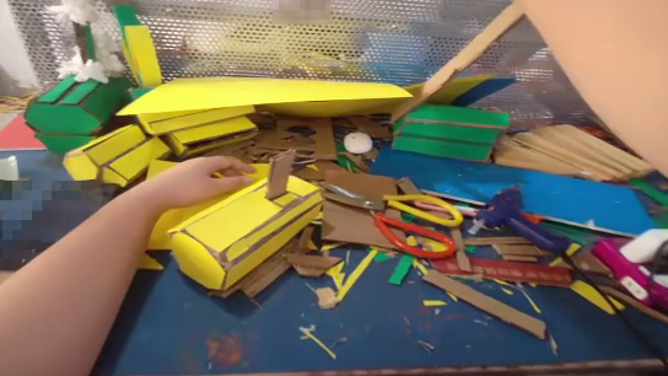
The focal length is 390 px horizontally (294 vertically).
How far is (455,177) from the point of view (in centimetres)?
62.7

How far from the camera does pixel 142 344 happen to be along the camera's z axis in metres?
0.349

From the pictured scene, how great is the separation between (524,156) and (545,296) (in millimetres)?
356

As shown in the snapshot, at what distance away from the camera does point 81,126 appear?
1.704ft

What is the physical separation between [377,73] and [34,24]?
831mm

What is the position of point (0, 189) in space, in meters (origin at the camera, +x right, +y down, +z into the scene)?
(-0.430, 0.001, 0.481)

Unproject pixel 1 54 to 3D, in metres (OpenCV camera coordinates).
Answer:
(-1.969, -1.054, 2.044)

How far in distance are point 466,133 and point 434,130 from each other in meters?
0.050

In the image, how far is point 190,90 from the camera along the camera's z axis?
54.0 centimetres

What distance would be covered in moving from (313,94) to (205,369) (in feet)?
1.416

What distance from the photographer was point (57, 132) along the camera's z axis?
0.520 metres

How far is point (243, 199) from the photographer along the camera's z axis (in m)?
0.417

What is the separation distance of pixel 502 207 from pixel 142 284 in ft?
1.488

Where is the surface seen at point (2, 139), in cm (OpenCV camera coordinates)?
(-52.2, -10.3, 57.0)

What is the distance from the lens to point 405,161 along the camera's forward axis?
2.168ft

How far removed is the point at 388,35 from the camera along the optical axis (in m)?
1.080

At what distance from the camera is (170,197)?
0.416 m
